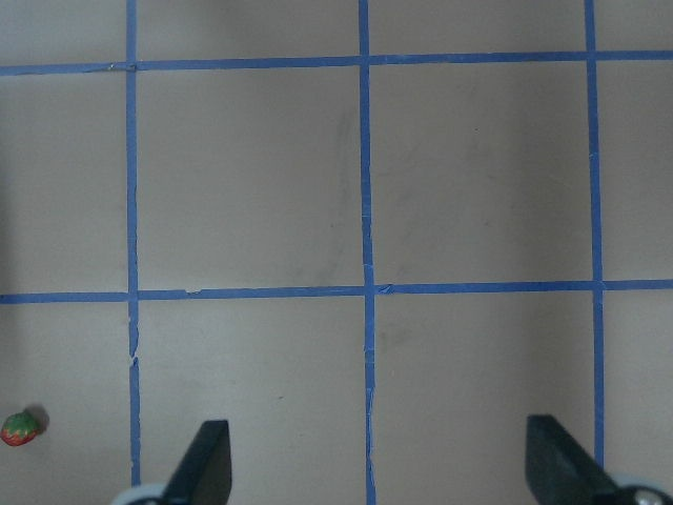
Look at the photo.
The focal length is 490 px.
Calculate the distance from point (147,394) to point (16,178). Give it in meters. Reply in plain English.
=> Point (147,394) and point (16,178) sit about 0.262 m from each other.
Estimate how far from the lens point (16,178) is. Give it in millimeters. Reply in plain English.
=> Measured from the camera, point (16,178) is 505 mm away.
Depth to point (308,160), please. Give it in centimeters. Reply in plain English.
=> In camera coordinates, point (308,160) has a depth of 50.5 cm.
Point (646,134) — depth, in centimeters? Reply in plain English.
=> Point (646,134) is at a depth of 50.4 cm.
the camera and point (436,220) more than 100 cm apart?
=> no
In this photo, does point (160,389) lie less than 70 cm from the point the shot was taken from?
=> yes
